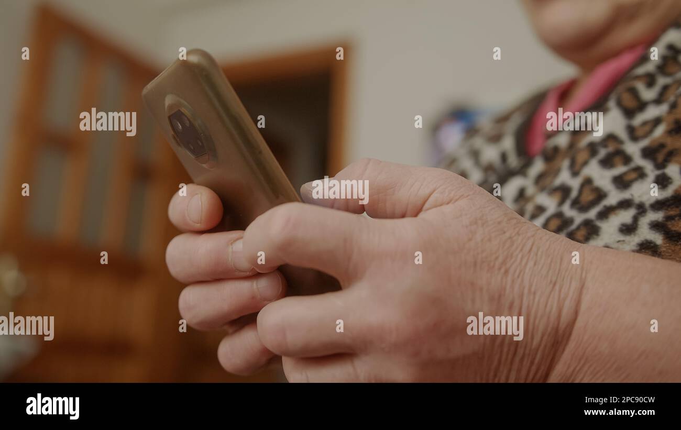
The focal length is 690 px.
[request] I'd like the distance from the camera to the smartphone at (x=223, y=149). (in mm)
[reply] 294 millimetres.
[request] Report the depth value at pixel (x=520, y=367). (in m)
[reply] 0.279 metres.
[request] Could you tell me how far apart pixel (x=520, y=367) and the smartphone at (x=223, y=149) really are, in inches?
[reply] 6.0 inches.
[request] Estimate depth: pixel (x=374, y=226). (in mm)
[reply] 260 millimetres.
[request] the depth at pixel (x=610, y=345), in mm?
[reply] 273 millimetres.
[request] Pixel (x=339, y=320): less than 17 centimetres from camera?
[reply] Nope.
